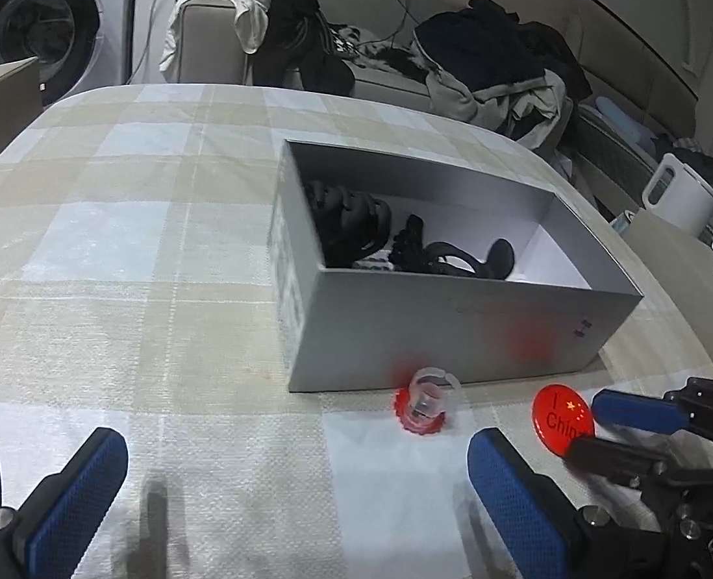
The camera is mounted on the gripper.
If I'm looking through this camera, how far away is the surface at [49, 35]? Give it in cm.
77.5 centimetres

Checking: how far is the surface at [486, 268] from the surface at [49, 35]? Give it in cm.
139.7 centimetres

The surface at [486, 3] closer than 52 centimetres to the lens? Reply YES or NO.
NO

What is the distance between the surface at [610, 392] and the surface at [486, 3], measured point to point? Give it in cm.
145.5 centimetres

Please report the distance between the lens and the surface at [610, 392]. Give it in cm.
18.1 centimetres

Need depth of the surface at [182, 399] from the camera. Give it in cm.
13.7 centimetres

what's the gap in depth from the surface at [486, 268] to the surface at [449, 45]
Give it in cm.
93.0 centimetres

